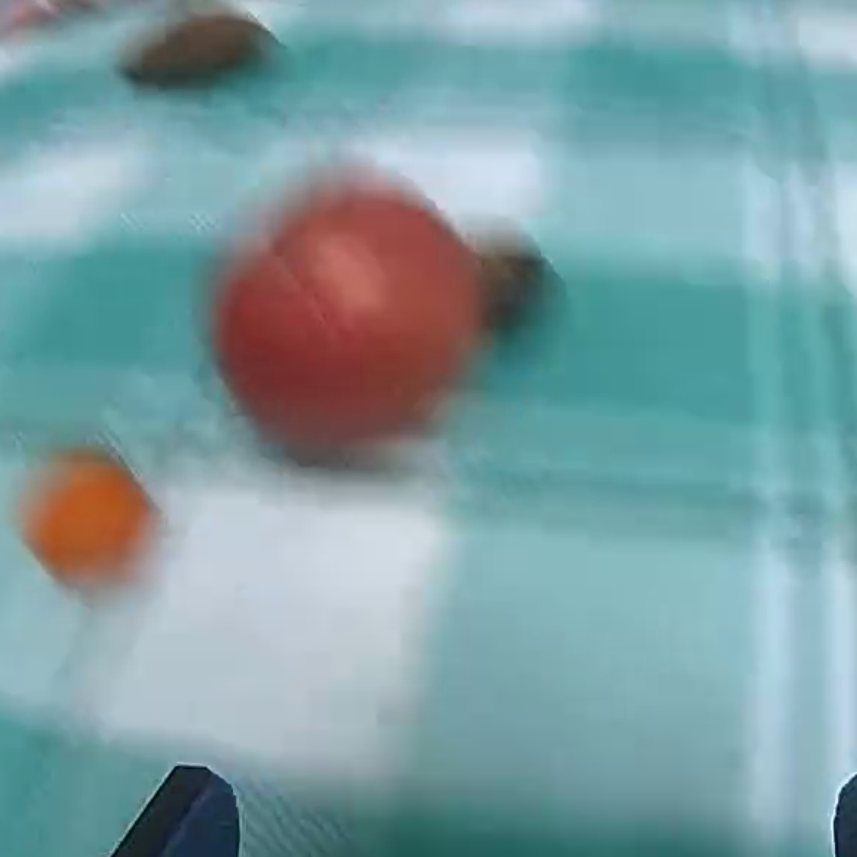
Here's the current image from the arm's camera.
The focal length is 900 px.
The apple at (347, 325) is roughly 6.4 centimetres across.
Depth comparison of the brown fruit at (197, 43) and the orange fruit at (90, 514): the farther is the brown fruit.
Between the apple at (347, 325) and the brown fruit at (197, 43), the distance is 26.6 centimetres.
